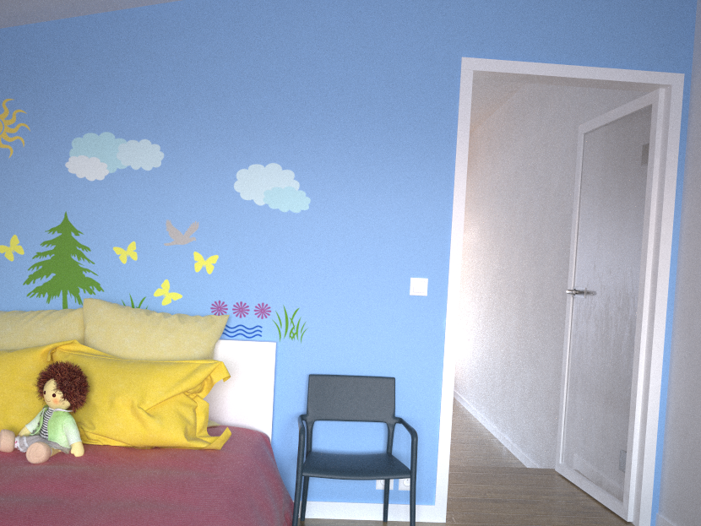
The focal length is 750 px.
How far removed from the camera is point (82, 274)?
132 inches

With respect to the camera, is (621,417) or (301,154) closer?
(301,154)

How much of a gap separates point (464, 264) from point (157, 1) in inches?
233

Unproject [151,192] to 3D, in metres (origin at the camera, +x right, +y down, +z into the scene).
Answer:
(-0.88, -0.31, 3.37)

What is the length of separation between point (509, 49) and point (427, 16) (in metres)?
0.40

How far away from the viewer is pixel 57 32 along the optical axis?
11.0 feet

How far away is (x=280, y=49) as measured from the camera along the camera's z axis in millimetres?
3395

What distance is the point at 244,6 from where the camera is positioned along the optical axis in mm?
3392

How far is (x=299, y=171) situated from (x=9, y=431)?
1598mm

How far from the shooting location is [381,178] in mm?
3406

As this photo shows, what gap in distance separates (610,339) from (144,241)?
2.37 m

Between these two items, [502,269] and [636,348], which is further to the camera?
[502,269]

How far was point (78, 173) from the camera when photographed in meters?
3.36

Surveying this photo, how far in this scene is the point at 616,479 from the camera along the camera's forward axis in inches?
144

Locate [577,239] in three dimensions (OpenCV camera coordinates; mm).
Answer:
(1329, -138, 4366)

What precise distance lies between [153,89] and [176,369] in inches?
52.1

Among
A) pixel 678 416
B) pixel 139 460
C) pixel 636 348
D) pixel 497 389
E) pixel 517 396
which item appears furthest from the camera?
pixel 497 389

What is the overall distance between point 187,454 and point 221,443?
0.53 ft

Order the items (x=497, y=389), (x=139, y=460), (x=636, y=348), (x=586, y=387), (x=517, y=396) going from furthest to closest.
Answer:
1. (x=497, y=389)
2. (x=517, y=396)
3. (x=586, y=387)
4. (x=636, y=348)
5. (x=139, y=460)

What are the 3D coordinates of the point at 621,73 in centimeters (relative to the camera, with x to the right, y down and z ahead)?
(124, -86, 344)

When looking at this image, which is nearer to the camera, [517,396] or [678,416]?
[678,416]

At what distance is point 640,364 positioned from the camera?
11.5 ft

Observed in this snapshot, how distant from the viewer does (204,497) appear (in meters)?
2.19
